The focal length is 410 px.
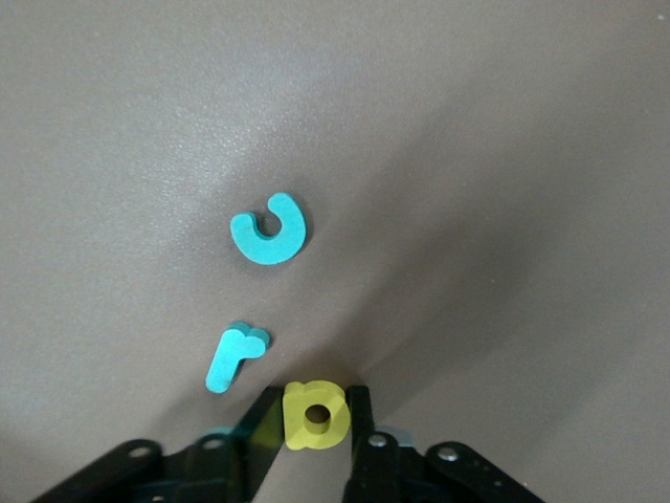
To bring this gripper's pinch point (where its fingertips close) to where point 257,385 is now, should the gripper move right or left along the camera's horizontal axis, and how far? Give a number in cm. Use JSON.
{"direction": "left", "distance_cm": 2.0}

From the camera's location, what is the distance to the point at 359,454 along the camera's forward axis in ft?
0.365

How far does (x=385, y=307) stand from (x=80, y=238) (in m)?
0.110

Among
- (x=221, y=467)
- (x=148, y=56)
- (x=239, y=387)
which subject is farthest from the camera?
(x=239, y=387)

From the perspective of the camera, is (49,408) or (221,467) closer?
(221,467)

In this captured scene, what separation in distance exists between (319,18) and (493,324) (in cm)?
12.4

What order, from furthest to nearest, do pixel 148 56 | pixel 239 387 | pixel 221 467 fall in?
pixel 239 387
pixel 148 56
pixel 221 467

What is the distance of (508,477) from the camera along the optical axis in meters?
0.100

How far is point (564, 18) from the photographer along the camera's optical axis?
13.6cm

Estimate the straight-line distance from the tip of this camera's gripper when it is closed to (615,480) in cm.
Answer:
12.9

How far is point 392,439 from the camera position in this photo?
0.389 ft

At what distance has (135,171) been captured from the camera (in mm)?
137

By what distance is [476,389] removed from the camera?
15.7 cm

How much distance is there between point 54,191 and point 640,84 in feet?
0.674

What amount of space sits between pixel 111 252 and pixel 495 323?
14.2 centimetres

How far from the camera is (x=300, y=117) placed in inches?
5.39

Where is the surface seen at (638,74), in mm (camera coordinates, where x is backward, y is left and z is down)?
(-140, -104, -63)

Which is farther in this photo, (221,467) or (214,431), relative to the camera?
(214,431)

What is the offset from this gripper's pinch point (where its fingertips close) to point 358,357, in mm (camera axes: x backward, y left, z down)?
(12, -18, -24)

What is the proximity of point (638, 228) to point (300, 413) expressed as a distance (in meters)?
0.142

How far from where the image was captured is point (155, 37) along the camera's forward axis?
0.428 feet

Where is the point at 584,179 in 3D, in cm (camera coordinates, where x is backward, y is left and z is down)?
(-14.5, -8.9, -2.8)

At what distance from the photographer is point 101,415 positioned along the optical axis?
15.1 centimetres

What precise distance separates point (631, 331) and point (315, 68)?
154 millimetres

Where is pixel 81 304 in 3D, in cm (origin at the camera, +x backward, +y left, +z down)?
(-14.3, 9.2, 1.7)

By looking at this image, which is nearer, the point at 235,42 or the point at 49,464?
the point at 235,42

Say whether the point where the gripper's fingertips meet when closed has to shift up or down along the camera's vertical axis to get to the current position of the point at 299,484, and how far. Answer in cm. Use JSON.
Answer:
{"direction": "down", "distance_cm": 2.8}
